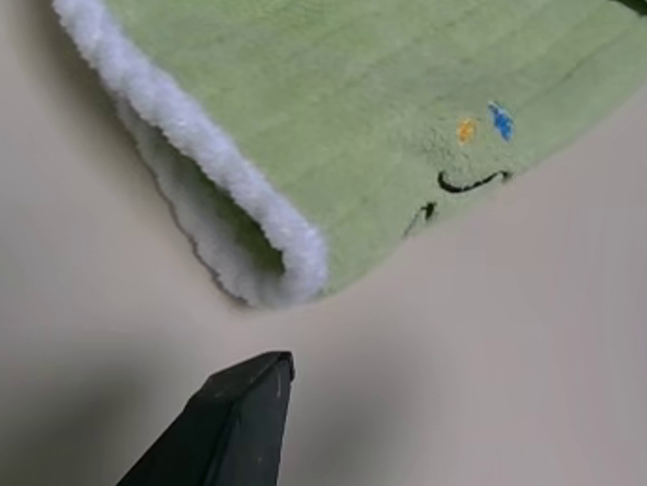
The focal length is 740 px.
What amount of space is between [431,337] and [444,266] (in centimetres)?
2.3

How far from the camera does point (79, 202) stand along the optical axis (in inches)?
7.13

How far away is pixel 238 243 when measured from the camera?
181mm

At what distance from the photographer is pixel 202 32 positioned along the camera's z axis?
181 mm

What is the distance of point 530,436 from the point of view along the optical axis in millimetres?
213

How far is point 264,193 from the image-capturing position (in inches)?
6.29

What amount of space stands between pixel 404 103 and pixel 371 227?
40mm

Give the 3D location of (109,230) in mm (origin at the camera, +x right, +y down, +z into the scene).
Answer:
(-49, -2, 181)

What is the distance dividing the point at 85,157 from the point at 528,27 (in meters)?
0.15

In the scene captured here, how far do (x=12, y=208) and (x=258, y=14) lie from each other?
0.07 metres

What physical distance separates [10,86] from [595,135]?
0.631ft

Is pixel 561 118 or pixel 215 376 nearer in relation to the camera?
pixel 215 376

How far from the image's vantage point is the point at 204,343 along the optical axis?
182 mm

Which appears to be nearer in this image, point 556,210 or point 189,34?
point 189,34

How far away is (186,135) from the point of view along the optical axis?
0.529 ft

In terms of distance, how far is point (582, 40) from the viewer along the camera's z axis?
0.26 m

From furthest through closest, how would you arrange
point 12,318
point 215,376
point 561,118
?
point 561,118 > point 12,318 > point 215,376

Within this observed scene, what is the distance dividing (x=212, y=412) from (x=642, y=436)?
18.5cm

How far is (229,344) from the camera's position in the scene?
184 mm

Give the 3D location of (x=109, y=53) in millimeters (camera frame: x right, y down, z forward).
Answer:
(-44, -40, 167)

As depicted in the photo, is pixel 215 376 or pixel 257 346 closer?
pixel 215 376

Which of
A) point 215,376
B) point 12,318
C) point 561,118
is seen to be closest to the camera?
point 215,376

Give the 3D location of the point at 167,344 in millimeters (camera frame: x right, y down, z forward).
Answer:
(-36, 24, 178)
